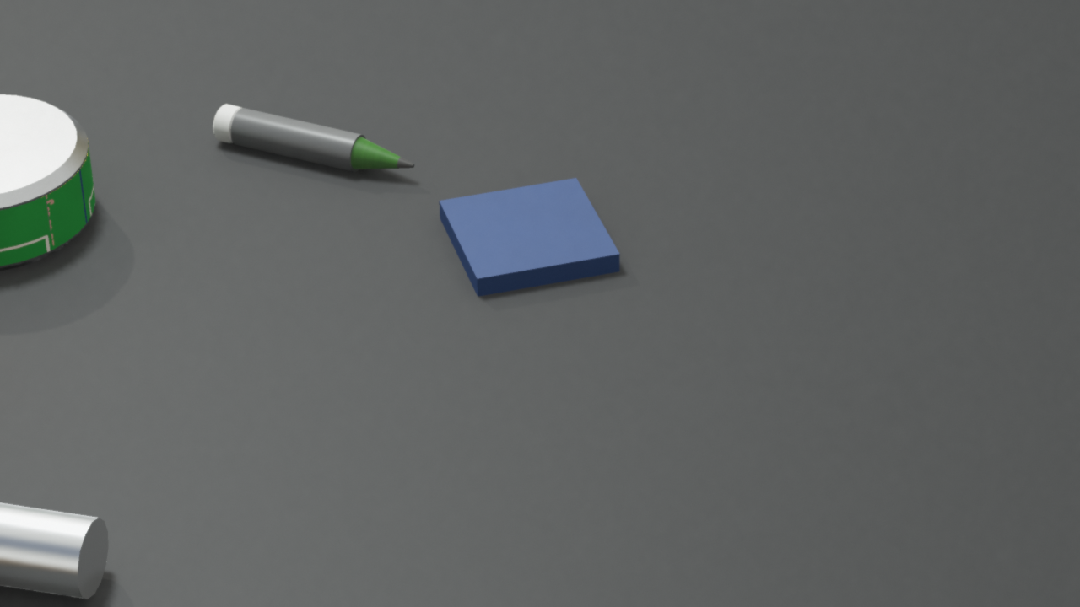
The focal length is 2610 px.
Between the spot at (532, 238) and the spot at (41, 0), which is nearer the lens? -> the spot at (532, 238)
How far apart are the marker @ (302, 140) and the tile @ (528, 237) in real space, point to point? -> 11.4cm
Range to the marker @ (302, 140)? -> 107.0cm
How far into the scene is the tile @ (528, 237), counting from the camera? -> 101.8cm
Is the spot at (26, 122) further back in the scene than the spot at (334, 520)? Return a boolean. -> true
